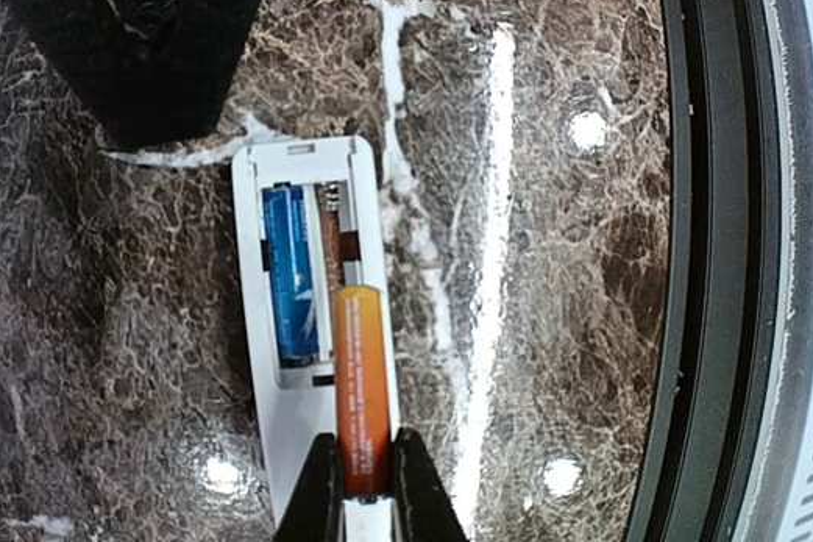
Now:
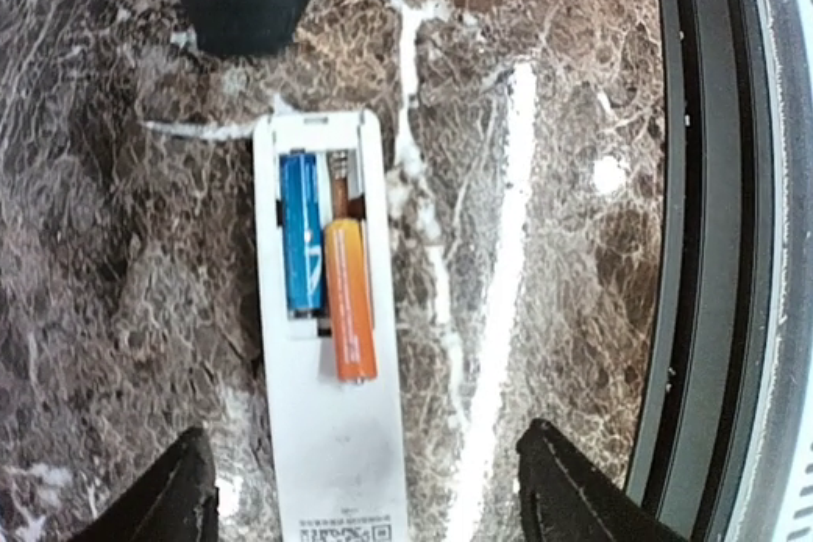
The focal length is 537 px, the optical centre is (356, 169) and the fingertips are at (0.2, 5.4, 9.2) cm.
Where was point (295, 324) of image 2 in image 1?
[288, 372]
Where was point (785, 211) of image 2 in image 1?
[793, 202]
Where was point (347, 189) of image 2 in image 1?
[338, 223]
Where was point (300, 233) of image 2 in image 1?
[289, 277]
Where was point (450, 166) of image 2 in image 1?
[444, 180]
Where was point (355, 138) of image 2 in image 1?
[345, 167]
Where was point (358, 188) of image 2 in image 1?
[350, 222]
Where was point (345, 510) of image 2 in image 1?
out of view
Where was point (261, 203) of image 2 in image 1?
[244, 242]
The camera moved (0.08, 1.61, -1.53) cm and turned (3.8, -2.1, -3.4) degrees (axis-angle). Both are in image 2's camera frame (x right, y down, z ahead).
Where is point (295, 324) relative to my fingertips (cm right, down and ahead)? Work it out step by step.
Same point in image 1: (288, 372)
Lens distortion: small
With the camera's turn undone = (288, 372) rotated by (-3.8, 2.1, 3.4) degrees = (293, 409)
Shift in y = 409 - 324 = 85 px
Pixels from centre = 409 - 169 = 240 px
Depth = (focal length · move down - pixels from centre · move ahead) / shift = (537 · 1.61 - 240 · (-1.53)) / 85 = (864.57 - (-367.2)) / 85 = 1231.77 / 85 = 14.5 cm
Right of the camera = (x - centre x) · depth / focal length = (295 - 356) · 14.5 / 537 = -1.6 cm
Down from the camera = (y - centre y) · depth / focal length = (324 - 169) · 14.5 / 537 = 4.2 cm
Offset = (right, down, depth) - fingertips = (-1.6, 4.2, 14.5) - (0.2, 5.4, 9.2) = (-1.8, -1.2, 5.3) cm
Between the fingers? no
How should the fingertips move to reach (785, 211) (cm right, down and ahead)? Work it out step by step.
Same point in image 1: (793, 202)
Lens distortion: too large to triangulate
Estimated depth ≈ 16.7 cm
Right of the camera ≈ 17.2 cm
Down from the camera ≈ 1.7 cm
Offset = (right, down, depth) - fingertips = (17.2, 1.7, 16.7) - (0.2, 5.4, 9.2) = (17.0, -3.7, 7.5) cm
Between the fingers? no
